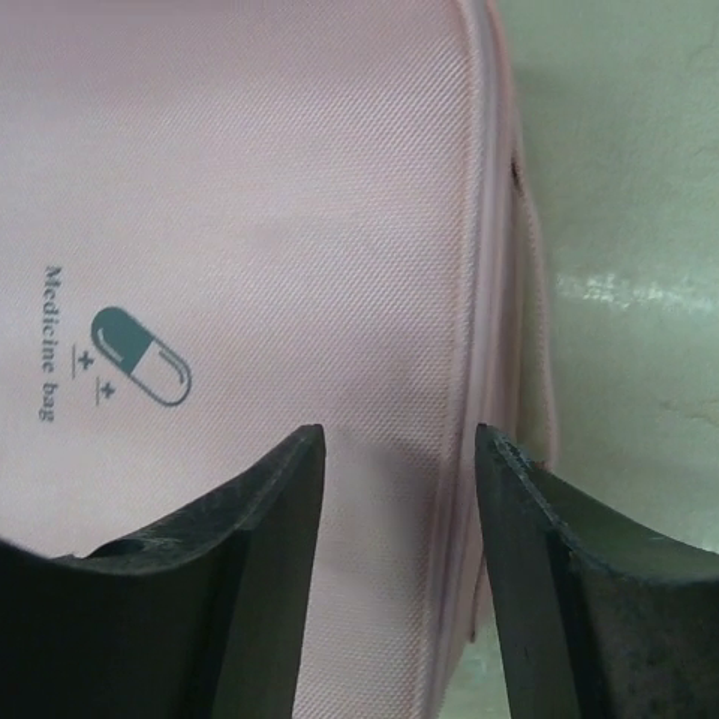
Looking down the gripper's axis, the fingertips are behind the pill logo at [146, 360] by 37 millimetres.
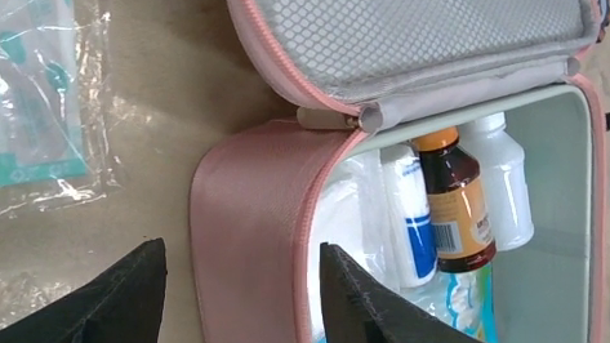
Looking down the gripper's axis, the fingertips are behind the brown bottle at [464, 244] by 85 millimetres.
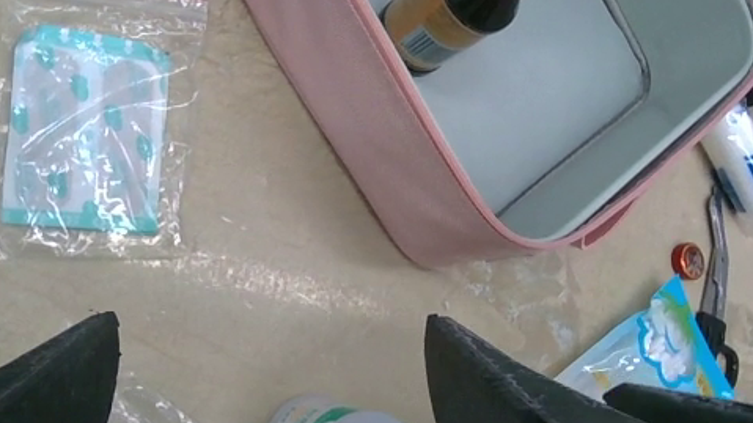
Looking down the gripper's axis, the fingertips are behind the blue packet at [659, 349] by 116 millimetres.
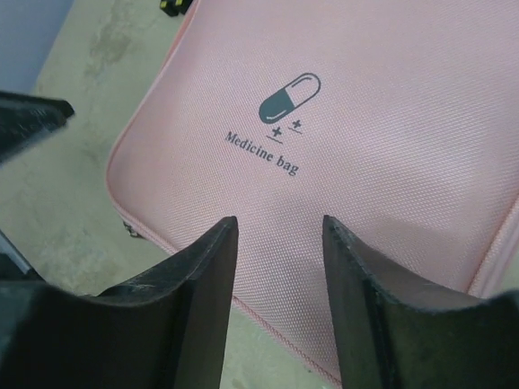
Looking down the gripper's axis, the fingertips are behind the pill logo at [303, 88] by 86 millimetres.
